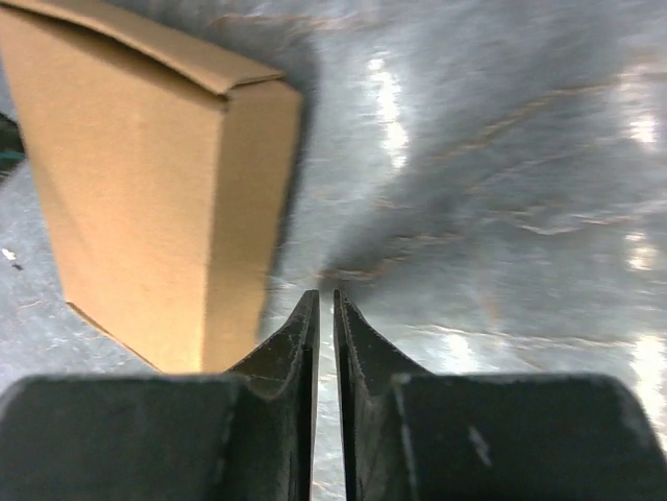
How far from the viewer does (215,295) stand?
13.3cm

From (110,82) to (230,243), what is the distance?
0.172 feet

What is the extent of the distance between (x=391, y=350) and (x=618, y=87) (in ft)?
0.25

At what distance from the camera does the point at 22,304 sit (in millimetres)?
281

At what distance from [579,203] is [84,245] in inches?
6.43

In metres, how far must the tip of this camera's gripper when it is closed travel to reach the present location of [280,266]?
0.02

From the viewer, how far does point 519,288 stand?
12.0 centimetres

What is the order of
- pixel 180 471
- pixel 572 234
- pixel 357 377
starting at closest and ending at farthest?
1. pixel 180 471
2. pixel 357 377
3. pixel 572 234

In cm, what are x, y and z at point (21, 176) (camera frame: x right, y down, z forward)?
(-15.5, -3.7, 20.2)

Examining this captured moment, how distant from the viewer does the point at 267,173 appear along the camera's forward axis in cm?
11.9

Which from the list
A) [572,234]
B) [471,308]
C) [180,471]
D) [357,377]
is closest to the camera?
[180,471]

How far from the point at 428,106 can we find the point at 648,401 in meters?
0.11

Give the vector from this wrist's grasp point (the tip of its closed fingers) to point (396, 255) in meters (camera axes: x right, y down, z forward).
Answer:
(0.023, -0.017, -0.017)

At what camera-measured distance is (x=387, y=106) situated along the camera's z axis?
110mm

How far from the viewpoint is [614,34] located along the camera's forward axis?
0.08 meters

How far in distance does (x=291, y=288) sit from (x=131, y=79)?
0.294 feet

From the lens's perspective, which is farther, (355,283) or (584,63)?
(355,283)

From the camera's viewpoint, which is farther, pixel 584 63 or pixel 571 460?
pixel 584 63

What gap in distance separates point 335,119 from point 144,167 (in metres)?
0.06

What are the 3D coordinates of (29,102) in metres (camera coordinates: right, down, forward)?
(-0.094, -0.046, 0.125)

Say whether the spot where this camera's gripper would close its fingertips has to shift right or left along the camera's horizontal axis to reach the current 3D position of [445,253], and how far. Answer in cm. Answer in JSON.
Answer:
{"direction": "right", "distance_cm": 3.7}

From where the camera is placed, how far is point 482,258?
12.0 centimetres

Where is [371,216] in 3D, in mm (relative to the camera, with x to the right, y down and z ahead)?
(13, -11, 129)

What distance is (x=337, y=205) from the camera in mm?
132

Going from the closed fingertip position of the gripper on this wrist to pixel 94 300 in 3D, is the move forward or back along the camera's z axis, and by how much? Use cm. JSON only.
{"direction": "forward", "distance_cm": 2.1}

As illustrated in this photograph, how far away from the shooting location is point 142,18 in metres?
0.12

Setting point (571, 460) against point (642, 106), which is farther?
point (642, 106)
